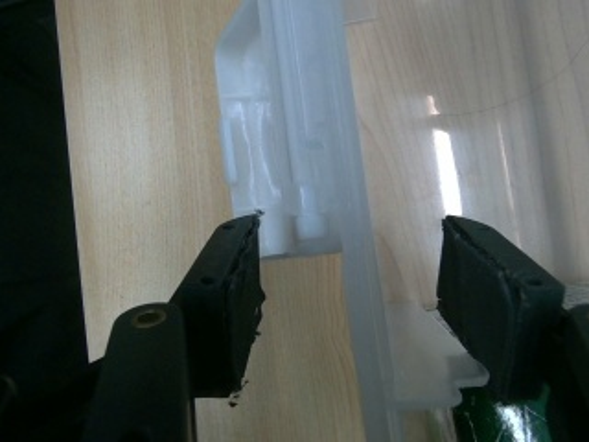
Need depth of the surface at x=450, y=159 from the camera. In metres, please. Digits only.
0.161

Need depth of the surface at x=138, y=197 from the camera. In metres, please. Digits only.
0.182

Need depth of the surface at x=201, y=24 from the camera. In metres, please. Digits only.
0.182

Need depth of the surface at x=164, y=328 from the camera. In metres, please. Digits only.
0.066

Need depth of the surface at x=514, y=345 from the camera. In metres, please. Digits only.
0.066

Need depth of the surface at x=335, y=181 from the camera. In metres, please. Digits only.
0.074

